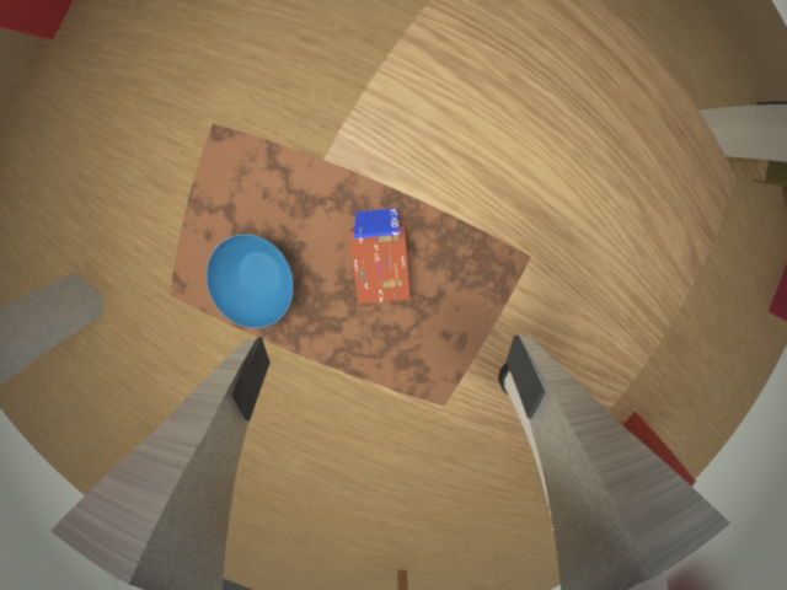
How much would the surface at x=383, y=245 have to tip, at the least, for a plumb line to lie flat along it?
About 90°
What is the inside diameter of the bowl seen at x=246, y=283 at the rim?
About 15.0 centimetres
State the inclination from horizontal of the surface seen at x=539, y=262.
About 0°
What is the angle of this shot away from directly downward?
About 19°
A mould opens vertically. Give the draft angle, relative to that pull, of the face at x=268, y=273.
About 90°
